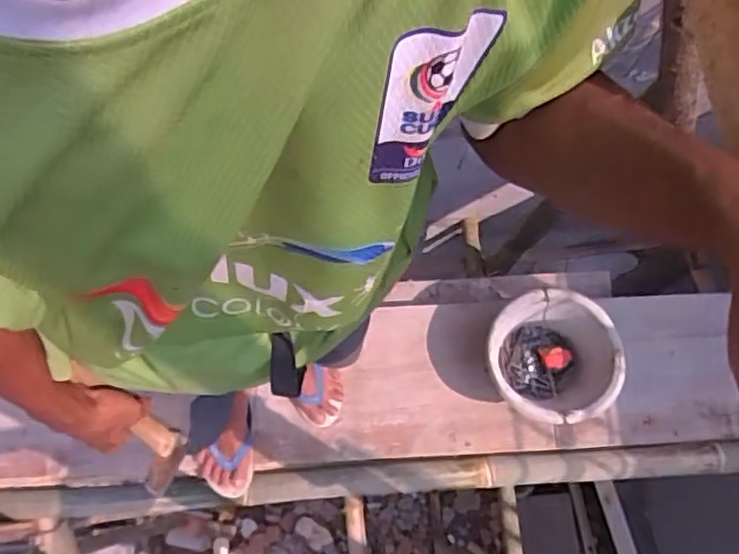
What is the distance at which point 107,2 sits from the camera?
16.6 cm

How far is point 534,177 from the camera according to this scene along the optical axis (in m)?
0.40

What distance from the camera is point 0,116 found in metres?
0.19

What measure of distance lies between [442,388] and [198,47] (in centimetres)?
132.9

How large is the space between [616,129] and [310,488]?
119.8 cm

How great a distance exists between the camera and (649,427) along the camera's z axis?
1468 mm

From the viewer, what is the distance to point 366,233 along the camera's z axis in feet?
1.12

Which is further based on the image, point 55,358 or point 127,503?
point 127,503

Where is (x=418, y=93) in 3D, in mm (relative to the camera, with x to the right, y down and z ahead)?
(19, -70, 261)

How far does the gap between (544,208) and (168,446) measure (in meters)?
1.37

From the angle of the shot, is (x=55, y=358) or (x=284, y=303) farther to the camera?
(x=55, y=358)

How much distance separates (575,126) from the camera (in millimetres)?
383

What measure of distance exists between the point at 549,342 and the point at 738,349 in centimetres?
120.5

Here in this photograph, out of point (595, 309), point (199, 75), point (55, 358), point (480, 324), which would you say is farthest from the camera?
point (480, 324)

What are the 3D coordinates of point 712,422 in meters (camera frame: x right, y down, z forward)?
(0.723, 0.307, 1.459)

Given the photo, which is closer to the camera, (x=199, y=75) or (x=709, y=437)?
(x=199, y=75)

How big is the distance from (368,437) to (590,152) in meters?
1.16

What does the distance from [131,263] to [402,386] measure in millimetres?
1213

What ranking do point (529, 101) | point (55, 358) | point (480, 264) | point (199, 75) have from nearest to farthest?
point (199, 75) → point (529, 101) → point (55, 358) → point (480, 264)

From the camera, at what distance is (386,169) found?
0.30 metres

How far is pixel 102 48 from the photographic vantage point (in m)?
0.18

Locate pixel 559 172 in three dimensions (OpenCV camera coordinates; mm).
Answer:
(106, -58, 385)

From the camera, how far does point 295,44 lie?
8.34 inches
